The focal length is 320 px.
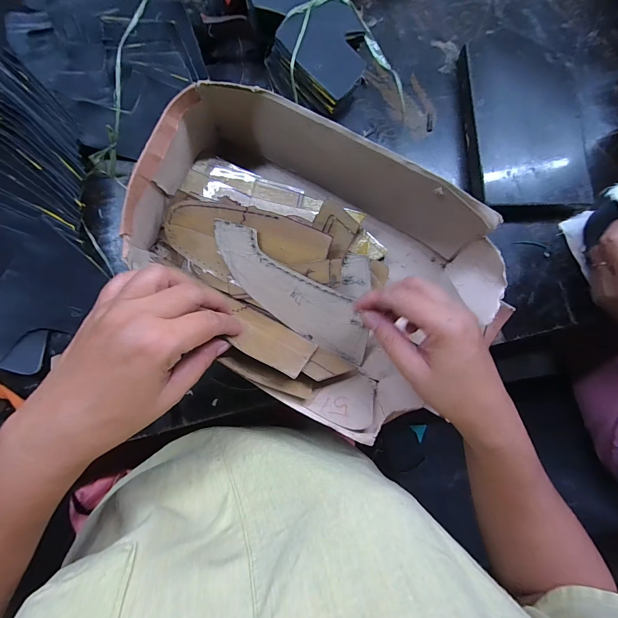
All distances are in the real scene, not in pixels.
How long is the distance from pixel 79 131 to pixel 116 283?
0.214 m

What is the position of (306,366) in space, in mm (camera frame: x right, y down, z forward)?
(-2, 50, 277)

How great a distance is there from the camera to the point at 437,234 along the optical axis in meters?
0.318

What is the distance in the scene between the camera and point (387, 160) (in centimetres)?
27.3

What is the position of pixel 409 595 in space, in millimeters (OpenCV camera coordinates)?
(51, 146, 164)

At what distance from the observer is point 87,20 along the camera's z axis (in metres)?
0.313

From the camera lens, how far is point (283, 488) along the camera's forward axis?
0.236m

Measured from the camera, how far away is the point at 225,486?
0.258 meters

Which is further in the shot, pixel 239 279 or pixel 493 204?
pixel 493 204

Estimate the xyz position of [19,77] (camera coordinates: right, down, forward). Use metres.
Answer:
(-0.268, -0.214, 0.296)

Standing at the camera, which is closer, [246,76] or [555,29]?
[246,76]

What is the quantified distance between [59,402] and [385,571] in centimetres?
20.4

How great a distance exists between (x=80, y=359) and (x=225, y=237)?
0.528 feet

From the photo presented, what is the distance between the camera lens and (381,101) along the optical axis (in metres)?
0.381

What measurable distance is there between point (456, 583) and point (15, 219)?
432 mm

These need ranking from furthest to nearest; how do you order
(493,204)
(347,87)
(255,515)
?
1. (493,204)
2. (347,87)
3. (255,515)

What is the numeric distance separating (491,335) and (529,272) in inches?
3.77

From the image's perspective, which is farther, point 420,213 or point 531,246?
point 531,246

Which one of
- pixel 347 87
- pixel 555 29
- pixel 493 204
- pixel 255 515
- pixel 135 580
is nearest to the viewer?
pixel 135 580

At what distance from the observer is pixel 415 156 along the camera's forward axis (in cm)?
37.6

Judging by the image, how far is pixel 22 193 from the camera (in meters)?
0.289

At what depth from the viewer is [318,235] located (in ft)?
0.946

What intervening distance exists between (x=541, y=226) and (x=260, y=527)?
1.389ft
